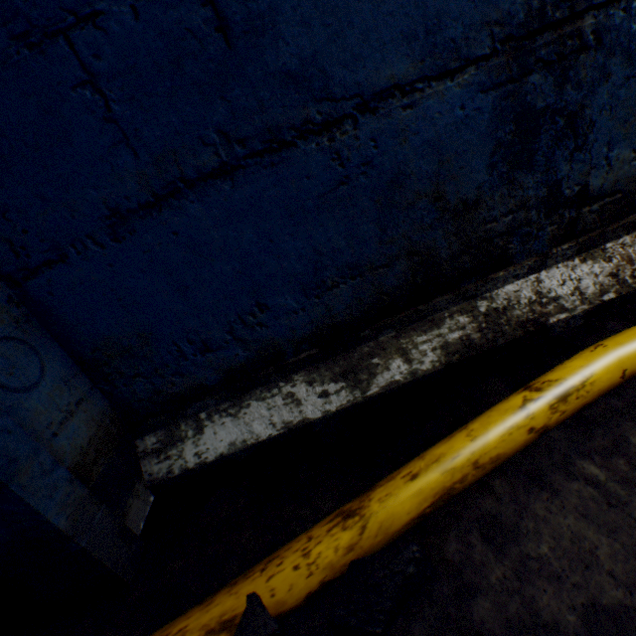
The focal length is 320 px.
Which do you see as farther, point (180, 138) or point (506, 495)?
point (180, 138)

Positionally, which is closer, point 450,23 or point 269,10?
point 269,10

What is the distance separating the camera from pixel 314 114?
0.63 metres

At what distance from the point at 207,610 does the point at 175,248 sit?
25.5 inches

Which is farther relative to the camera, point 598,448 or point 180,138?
point 180,138

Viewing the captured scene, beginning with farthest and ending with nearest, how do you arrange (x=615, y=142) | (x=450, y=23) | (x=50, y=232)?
(x=615, y=142), (x=50, y=232), (x=450, y=23)

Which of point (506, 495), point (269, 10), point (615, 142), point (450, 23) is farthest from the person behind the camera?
point (615, 142)

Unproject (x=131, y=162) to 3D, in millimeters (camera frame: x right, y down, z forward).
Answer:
(-364, -304, 622)

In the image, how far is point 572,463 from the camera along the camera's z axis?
0.52 metres

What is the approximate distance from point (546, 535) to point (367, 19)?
0.90 meters

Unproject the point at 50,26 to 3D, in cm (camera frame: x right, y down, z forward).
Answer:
(-45, -49, 53)

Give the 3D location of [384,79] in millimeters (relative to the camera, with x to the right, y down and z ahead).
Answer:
(128, -461, 616)

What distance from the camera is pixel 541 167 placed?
715 mm

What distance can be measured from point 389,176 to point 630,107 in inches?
21.4

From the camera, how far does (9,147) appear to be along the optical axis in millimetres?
590

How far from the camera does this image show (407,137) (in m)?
0.66

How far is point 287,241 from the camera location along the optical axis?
2.35 feet

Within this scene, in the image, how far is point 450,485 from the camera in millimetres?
530

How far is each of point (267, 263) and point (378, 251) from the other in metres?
0.26

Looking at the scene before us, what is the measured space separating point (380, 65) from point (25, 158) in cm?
69

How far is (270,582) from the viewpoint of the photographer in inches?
19.2

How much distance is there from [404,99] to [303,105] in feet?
0.67

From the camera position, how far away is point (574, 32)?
2.04 ft
